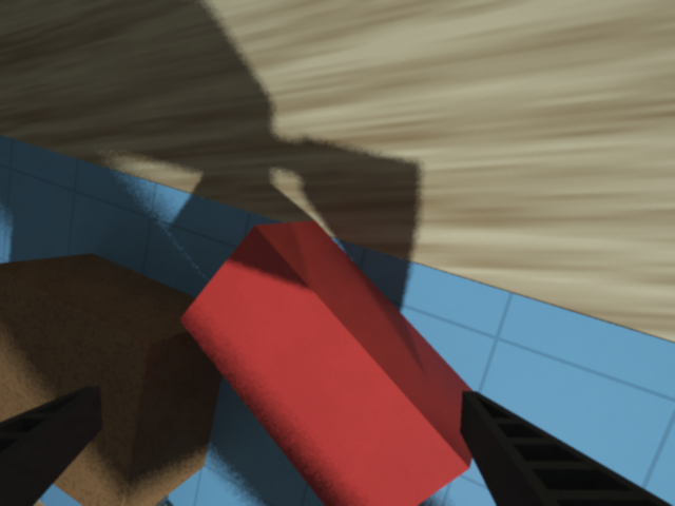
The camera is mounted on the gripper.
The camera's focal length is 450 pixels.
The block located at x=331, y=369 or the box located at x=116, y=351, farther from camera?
the box
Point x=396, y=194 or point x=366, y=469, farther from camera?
point x=396, y=194
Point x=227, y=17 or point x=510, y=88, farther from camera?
point x=227, y=17
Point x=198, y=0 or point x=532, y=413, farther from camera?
point x=198, y=0
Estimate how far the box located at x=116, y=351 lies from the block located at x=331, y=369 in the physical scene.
88 mm
